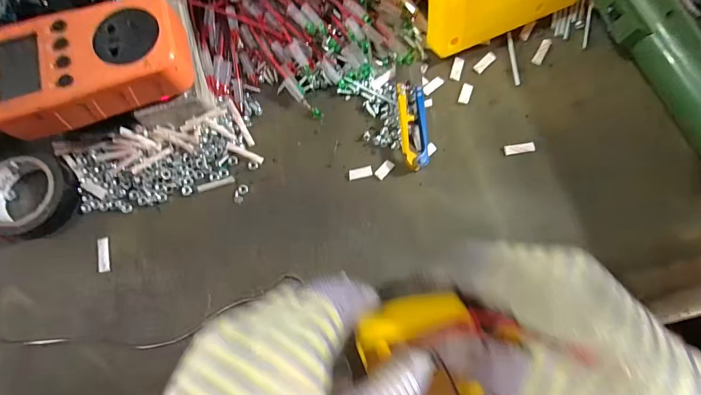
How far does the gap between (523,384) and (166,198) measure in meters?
0.25

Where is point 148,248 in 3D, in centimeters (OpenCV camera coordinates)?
(-14.5, 3.6, 26.3)

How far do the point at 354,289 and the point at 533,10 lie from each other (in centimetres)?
25.8

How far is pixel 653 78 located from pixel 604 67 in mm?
34

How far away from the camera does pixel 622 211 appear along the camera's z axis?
261mm

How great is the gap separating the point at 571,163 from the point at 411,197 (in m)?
0.12

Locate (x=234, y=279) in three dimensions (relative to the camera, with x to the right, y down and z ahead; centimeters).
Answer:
(-8.0, 5.6, 25.2)

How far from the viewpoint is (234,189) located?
274 millimetres

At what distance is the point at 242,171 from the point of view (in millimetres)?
277

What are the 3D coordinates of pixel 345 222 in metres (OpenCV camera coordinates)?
(-0.004, 0.018, 0.267)

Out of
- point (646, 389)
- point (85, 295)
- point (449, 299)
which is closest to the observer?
point (646, 389)

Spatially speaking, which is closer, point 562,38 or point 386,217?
point 386,217

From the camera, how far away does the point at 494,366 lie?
16.4 cm

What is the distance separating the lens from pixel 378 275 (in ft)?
0.83

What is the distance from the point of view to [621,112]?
0.28 metres

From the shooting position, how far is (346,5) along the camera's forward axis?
278 millimetres

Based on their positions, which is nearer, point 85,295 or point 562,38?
point 85,295

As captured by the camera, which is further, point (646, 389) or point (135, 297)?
point (135, 297)

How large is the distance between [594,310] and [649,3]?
0.815 ft

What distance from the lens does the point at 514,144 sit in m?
0.28

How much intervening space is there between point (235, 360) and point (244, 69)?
0.23m

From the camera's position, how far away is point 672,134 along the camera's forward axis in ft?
0.90

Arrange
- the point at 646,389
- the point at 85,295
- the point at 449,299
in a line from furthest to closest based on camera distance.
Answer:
the point at 85,295 > the point at 449,299 > the point at 646,389
